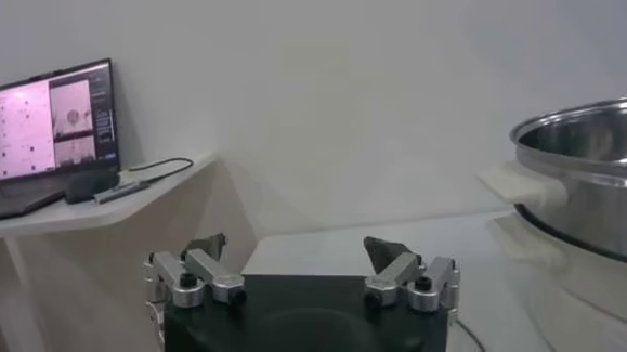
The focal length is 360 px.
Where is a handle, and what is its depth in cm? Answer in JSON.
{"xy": [522, 186], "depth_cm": 30.5}
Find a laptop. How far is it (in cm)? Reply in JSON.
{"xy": [53, 127], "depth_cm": 88.3}
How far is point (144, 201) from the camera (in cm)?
53.9
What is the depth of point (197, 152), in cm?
83.7
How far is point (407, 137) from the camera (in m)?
0.710
